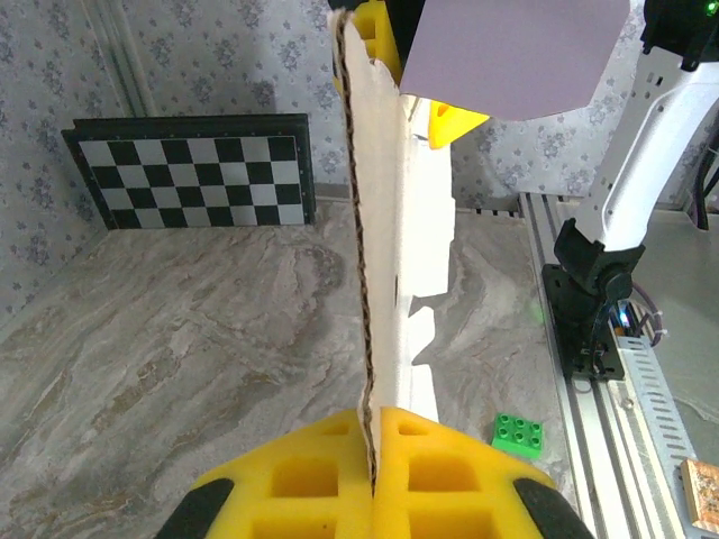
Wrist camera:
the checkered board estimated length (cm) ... 35.6
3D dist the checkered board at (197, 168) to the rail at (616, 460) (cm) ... 67.2
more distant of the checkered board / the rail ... checkered board
